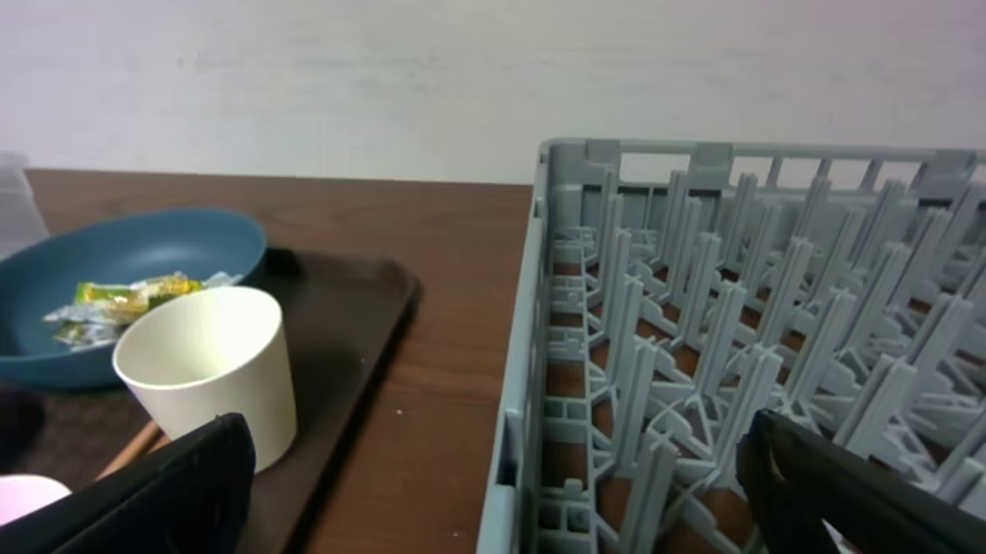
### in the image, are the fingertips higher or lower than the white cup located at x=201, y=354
lower

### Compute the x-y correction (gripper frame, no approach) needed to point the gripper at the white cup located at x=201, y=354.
left 15.9 cm, down 8.2 cm

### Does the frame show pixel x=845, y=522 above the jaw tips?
nope

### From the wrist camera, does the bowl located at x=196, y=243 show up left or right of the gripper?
left

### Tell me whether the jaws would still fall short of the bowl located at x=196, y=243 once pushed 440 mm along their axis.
nope

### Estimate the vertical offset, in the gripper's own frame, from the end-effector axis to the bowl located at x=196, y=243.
down 8.6 cm

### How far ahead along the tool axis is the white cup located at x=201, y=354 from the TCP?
~15.7 cm

